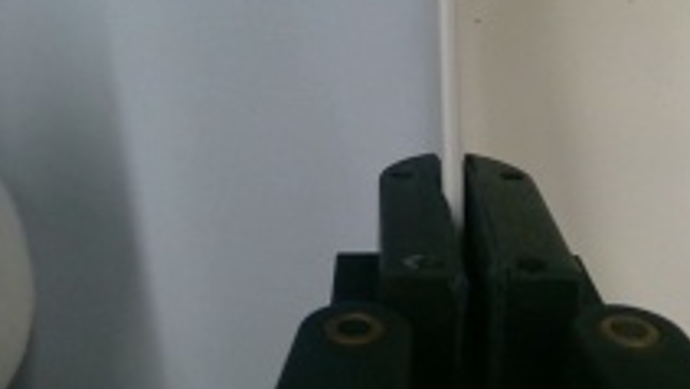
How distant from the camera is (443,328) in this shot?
78mm

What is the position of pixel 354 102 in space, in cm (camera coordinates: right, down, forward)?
(0.4, -3.2, 24.4)

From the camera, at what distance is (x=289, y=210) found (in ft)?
0.788

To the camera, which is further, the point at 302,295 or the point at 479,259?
the point at 302,295

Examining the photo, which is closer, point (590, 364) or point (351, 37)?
point (590, 364)

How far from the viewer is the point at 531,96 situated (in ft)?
0.762

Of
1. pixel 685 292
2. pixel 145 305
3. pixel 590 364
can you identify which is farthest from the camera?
pixel 145 305

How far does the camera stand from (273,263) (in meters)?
0.238

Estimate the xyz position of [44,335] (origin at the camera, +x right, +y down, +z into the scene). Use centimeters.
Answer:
(-9.8, 4.6, 23.9)

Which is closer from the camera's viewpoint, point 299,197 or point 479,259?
point 479,259

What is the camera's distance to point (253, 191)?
242 millimetres

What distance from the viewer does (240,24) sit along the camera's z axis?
0.250 metres

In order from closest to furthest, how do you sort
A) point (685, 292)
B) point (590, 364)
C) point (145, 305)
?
point (590, 364) → point (685, 292) → point (145, 305)

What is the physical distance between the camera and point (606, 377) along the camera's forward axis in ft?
0.204

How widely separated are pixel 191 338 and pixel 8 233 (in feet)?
0.227

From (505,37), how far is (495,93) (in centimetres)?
2.0

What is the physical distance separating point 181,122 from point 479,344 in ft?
0.606

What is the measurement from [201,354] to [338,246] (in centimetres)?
5.6

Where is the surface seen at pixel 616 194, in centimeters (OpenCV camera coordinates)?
(8.7, 0.0, 22.4)

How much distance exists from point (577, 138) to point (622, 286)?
1.93 inches

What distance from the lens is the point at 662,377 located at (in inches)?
2.43

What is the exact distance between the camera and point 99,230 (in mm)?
243

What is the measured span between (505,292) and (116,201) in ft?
0.635
